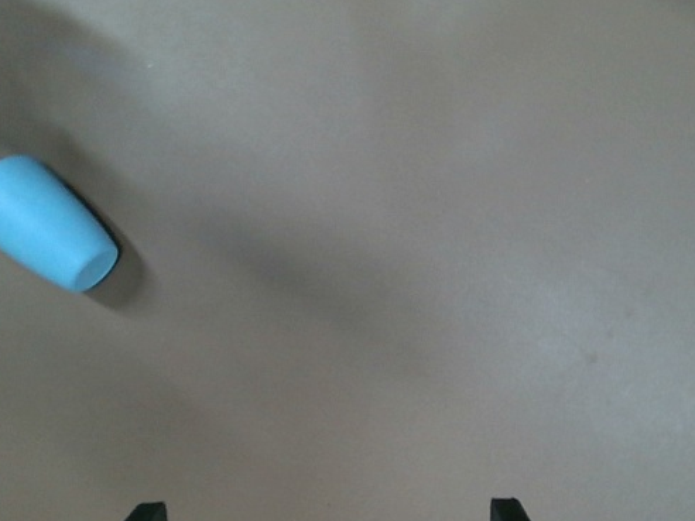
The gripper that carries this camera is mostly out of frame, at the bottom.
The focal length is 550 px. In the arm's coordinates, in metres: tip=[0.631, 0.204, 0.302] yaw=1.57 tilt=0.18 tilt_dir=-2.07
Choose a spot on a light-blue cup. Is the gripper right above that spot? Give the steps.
Light-blue cup: pixel (16, 205)
Spot straight below the gripper: (407, 369)
Gap right in the picture: about -0.306 m
Gap up in the picture: about 0.139 m
Picture right, in the arm's axes = (cos(yaw), sin(yaw)) = (cos(1.57), sin(1.57)) = (0.001, 1.000)
Picture up, in the arm's axes = (-sin(yaw), cos(yaw)) = (-1.000, 0.001)
Move = gap right * picture right + gap up * picture up = -0.306 * (0.001, 1.000) + 0.139 * (-1.000, 0.001) = (-0.139, -0.306) m
New position = tip + move = (0.631, 0.204) + (-0.139, -0.306) = (0.492, -0.102) m
Length of the move = sqrt((-0.139)^2 + (-0.306)^2) = 0.336 m
Lined up (within 0.02 m)? 0.336 >= 0.02, so no
